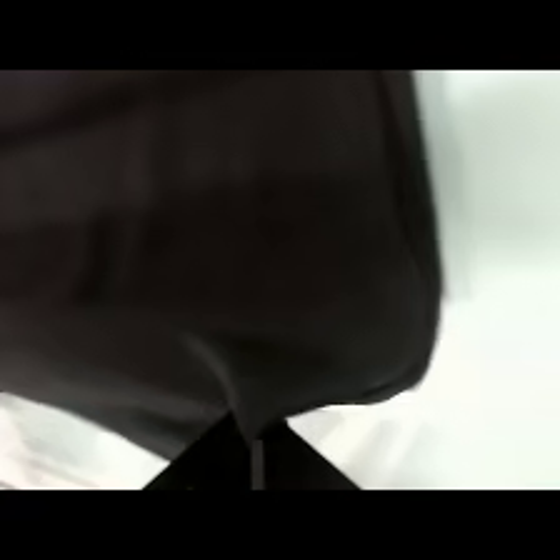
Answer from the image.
Input: Is point [468, 226] further away from the camera than point [503, 423]?
Output: No.
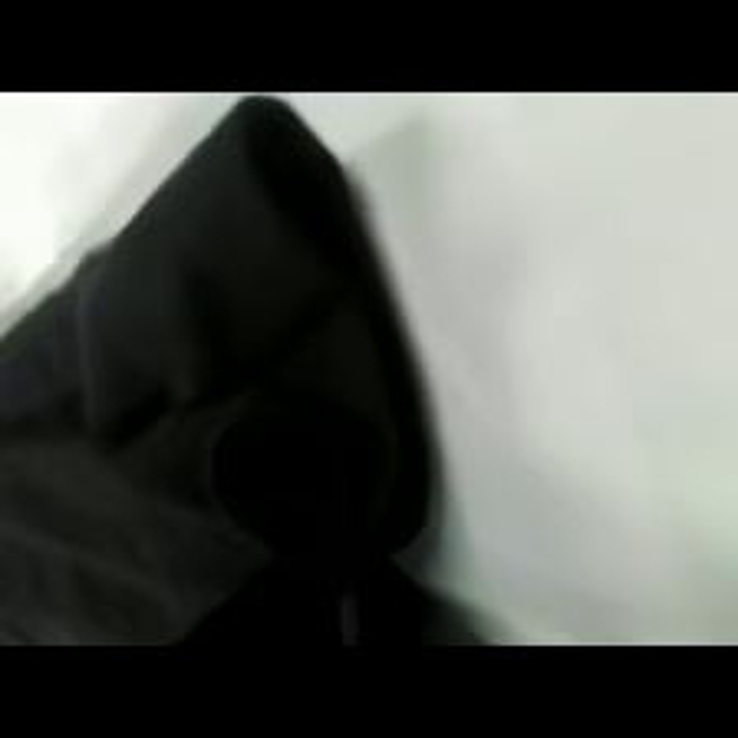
Input: Is point [693, 242] further away from the camera than point [387, 126]?
Output: No.
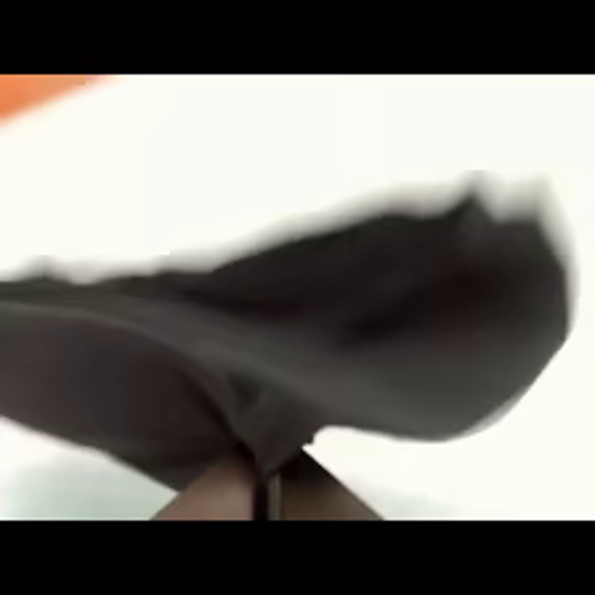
Input: Is point [593, 378] further away from the camera than point [221, 484]?
Output: Yes.
